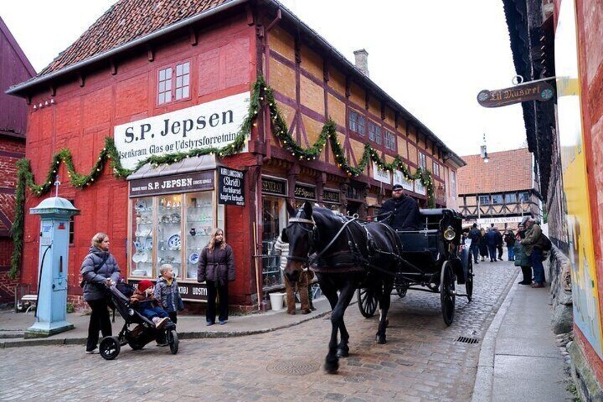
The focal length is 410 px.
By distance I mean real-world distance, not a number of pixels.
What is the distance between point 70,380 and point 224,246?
3.76m

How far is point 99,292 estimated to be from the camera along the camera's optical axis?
6766mm

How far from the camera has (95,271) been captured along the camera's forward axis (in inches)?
266

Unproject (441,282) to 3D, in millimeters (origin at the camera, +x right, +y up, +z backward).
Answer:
(2226, -1291, -6461)

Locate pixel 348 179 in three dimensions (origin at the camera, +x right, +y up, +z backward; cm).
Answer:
(163, 73, -1395)

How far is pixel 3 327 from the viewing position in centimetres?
1018

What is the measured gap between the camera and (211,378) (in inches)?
195

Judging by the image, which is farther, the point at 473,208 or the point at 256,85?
the point at 473,208

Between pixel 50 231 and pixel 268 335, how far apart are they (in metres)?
5.31

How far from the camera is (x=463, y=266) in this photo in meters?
8.31

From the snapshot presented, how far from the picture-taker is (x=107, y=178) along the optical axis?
12.5 m

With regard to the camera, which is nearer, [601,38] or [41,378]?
[601,38]

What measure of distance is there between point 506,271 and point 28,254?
1740 centimetres

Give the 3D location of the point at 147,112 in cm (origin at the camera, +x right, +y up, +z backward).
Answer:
(-445, 257, -1172)

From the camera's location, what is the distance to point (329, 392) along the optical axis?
4.27 metres

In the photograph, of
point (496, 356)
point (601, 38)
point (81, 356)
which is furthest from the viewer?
point (81, 356)

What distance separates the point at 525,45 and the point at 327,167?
6.49 m

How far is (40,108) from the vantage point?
1459 centimetres

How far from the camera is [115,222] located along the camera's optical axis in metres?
12.1

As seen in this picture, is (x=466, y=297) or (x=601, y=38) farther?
(x=466, y=297)

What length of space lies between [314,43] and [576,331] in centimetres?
1020

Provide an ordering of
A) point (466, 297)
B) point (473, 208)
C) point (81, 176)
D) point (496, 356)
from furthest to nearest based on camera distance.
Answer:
1. point (473, 208)
2. point (81, 176)
3. point (466, 297)
4. point (496, 356)

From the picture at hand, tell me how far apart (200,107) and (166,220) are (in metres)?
3.13
